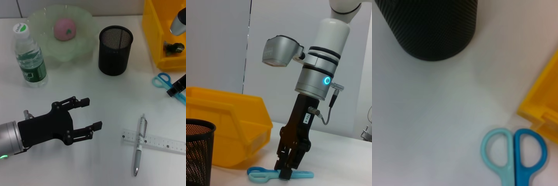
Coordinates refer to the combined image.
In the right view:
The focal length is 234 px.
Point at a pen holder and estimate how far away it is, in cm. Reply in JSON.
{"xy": [429, 27], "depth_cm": 17.1}
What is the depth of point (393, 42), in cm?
22.4
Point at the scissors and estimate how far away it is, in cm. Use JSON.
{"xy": [514, 154], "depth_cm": 18.7}
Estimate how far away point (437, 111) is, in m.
0.20
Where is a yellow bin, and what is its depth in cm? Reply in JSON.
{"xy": [557, 104], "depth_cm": 19.4}
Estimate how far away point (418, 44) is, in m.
0.19
